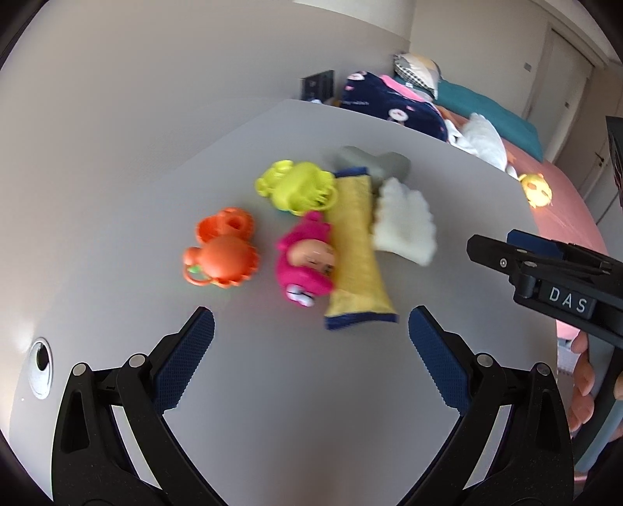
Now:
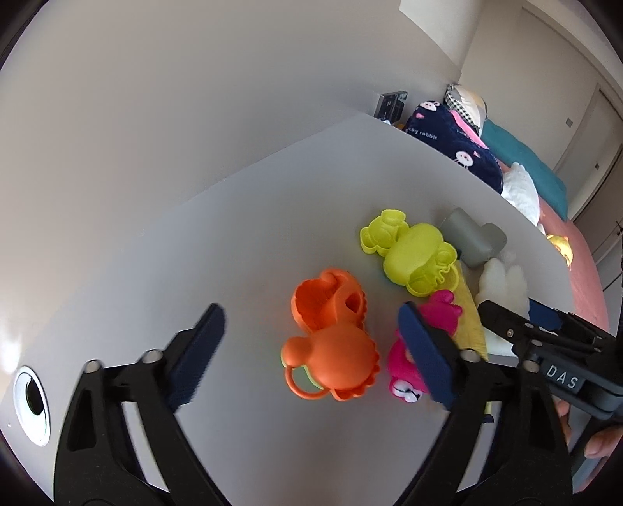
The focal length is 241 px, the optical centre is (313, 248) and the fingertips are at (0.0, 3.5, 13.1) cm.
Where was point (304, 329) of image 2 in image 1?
[204, 246]
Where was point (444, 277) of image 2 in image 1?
[326, 198]
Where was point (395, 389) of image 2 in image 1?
[288, 293]
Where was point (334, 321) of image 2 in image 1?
[219, 235]
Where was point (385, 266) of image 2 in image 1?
[272, 199]
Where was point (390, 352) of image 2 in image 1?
[277, 261]
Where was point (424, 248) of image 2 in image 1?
[296, 178]
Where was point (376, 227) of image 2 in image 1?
[270, 176]
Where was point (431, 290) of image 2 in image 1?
[310, 209]
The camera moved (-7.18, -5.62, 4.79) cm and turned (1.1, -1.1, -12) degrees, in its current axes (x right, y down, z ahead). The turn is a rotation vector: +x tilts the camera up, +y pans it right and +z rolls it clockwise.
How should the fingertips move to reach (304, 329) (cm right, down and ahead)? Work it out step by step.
Same point in image 1: (204, 246)
Lens distortion: small
Corrected for the turn = (204, 246) rotated by (-1.1, 1.1, 12) degrees = (212, 229)
Shift in y = 229 - 329 = -100 px
Pixels from centre = 229 - 248 = -19 px
Depth = (focal length · move down - pixels from centre · move ahead) / shift = (241 · (-5.62) - (-19) · 4.79) / (-100) = (-1354.42 - (-91.01)) / (-100) = -1263.41 / (-100) = 12.6 cm
Right of the camera ≈ -0.5 cm
Down from the camera ≈ 4.4 cm
From the fingertips = (right, down, depth) - fingertips = (-0.5, 4.4, 12.6) - (0.0, 3.5, 13.1) = (-0.5, 0.9, -0.5) cm
Between the fingers? yes
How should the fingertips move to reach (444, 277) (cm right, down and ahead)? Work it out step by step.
Same point in image 1: (326, 198)
Lens distortion: too large to triangulate
Depth ≈ 15.4 cm
Right of the camera ≈ 9.4 cm
Down from the camera ≈ 2.1 cm
From the fingertips = (right, down, depth) - fingertips = (9.4, 2.1, 15.4) - (0.0, 3.5, 13.1) = (9.4, -1.4, 2.3) cm
Between the fingers? no
